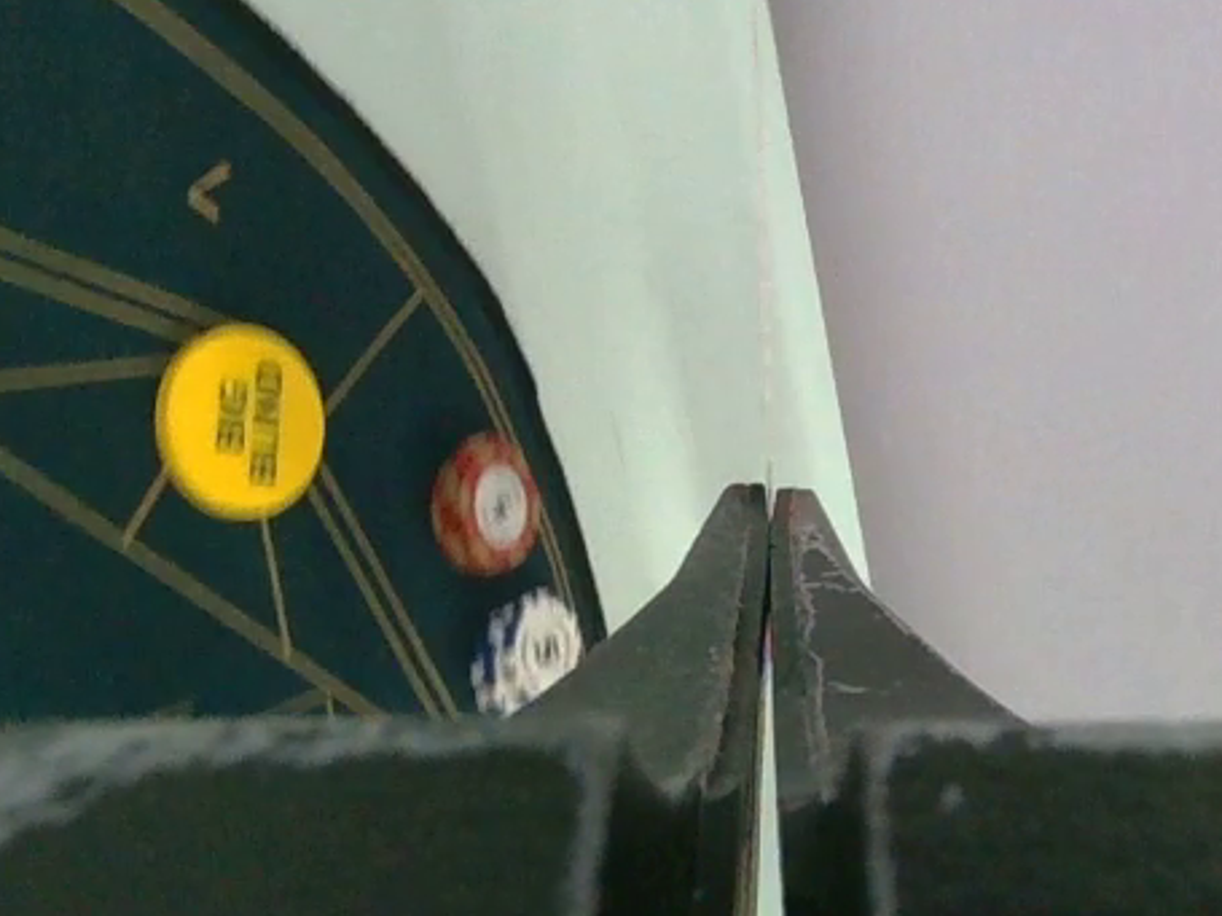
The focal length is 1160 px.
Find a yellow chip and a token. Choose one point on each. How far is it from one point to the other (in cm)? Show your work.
Yellow chip: at (237, 406), depth ≈ 31.2 cm
Token: at (482, 490), depth ≈ 38.6 cm
Gap in the image plane ≈ 5.6 cm
Depth gap = 38.6 − 31.2 = 7.4 cm
Distance = √(gap in the image plane² + depth gap²) = √(5.6² + 7.4²) = 9.3 cm
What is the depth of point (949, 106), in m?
0.74
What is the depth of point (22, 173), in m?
0.27
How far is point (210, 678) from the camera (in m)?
0.30
